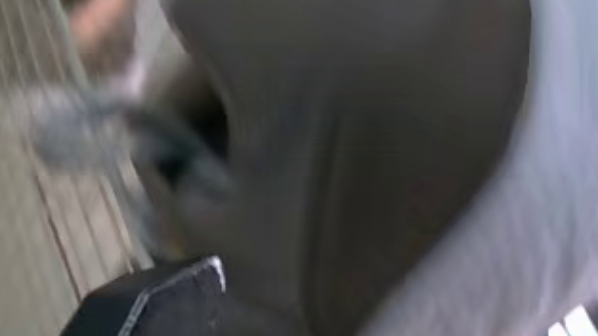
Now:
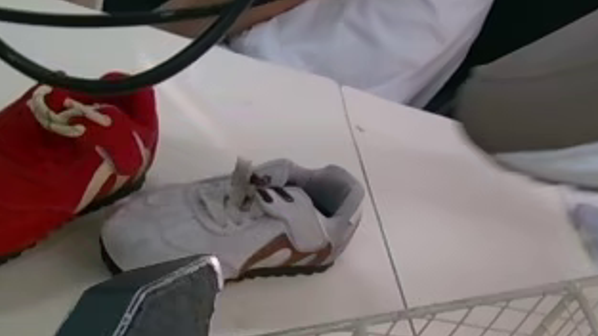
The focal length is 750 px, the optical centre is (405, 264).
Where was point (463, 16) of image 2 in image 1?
out of view
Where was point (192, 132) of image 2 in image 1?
out of view
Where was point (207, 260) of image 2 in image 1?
on the gripper
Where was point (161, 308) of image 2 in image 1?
on the gripper
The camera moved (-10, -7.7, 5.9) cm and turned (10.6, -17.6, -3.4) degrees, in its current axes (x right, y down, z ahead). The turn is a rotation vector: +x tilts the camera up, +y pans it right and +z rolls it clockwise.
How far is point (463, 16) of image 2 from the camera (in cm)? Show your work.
Match in image 1: out of view, so can't triangulate
Depth by eye ~ 94.0 cm
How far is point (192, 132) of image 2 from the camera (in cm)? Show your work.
Match in image 1: out of view, so can't triangulate
Depth by eye ~ 53.5 cm
